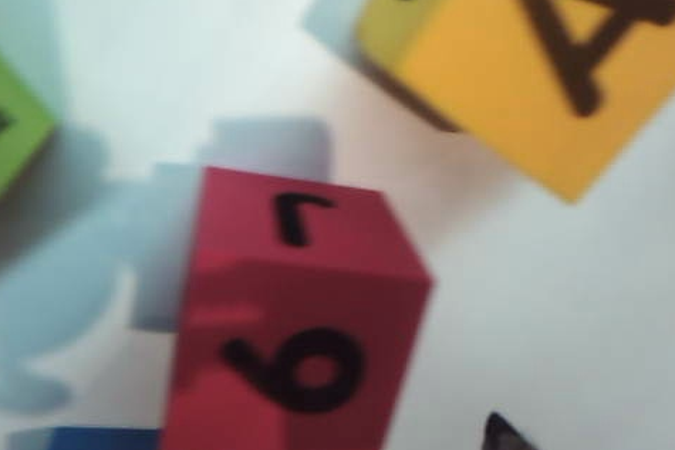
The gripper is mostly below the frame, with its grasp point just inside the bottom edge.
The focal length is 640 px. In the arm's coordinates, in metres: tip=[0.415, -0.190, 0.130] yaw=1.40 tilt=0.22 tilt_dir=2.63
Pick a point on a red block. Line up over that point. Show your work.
Red block: pixel (296, 320)
Going straight down, the gripper lands at: (233, 326)
Error right in the picture ≈ 0.012 m
Error up in the picture ≈ 0.001 m
Picture right, in the arm's axes = (cos(yaw), sin(yaw)) = (cos(1.40), sin(1.40)) = (0.170, 0.985)
Picture up, in the arm's axes = (-sin(yaw), cos(yaw)) = (-0.985, 0.170)
Move = error right × picture right + error up × picture up = 0.012 × (0.170, 0.985) + 0.001 × (-0.985, 0.170) = (0.001, 0.012) m
Target = tip + move = (0.415, -0.190) + (0.001, 0.012) = (0.416, -0.178) m
Distance to move = √(0.001² + 0.012²) = 0.012 m
Lined up before moving (within 0.02 m)? 0.012 < 0.02, so yes
